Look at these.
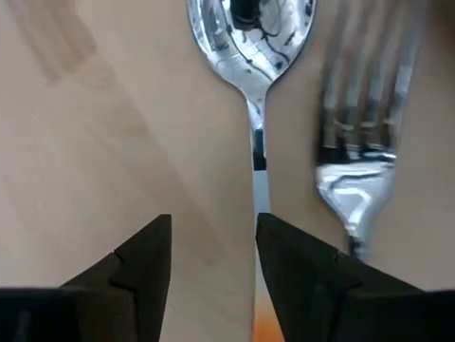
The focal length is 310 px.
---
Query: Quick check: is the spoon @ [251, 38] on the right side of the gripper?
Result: yes
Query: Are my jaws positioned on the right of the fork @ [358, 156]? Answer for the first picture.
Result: no
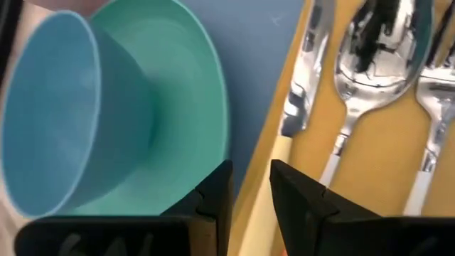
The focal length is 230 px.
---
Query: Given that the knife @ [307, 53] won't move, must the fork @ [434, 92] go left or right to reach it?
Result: left
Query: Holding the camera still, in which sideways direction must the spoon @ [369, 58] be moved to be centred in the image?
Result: left
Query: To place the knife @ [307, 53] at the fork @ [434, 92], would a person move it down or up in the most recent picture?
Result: down
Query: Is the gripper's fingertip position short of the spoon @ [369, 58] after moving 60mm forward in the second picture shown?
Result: no
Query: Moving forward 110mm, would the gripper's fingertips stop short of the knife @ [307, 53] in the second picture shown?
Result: no
